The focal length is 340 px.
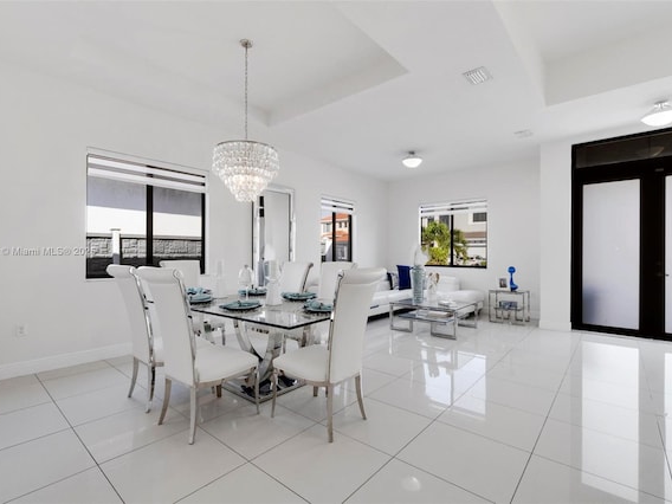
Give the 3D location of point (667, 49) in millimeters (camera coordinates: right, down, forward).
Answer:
(3097, -1900, 3304)

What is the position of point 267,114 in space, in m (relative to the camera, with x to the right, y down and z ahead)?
(-0.94, -1.89, 4.61)

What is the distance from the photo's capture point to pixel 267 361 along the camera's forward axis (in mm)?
2928

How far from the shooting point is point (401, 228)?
310 inches

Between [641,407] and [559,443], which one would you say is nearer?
[559,443]

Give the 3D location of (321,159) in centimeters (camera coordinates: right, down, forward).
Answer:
(-28, -169, 617)

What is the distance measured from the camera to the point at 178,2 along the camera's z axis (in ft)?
8.42

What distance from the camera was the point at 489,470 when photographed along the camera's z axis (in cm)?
188

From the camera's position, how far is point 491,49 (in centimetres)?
288

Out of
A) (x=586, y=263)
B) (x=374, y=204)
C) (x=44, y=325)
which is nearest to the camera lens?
(x=44, y=325)

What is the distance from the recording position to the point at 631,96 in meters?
3.77

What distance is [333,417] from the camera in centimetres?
238

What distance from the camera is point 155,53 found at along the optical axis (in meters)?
3.22

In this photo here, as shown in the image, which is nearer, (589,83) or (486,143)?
(589,83)

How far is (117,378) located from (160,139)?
2.77 m

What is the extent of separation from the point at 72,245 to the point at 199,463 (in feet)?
9.27

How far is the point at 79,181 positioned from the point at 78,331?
5.21 feet

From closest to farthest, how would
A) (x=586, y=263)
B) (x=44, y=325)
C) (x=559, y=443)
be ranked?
(x=559, y=443) → (x=44, y=325) → (x=586, y=263)

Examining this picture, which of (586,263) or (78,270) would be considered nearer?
(78,270)

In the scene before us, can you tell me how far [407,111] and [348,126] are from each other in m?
0.83

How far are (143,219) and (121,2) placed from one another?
235 cm

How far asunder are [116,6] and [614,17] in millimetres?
4215

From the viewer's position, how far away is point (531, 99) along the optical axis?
12.6ft
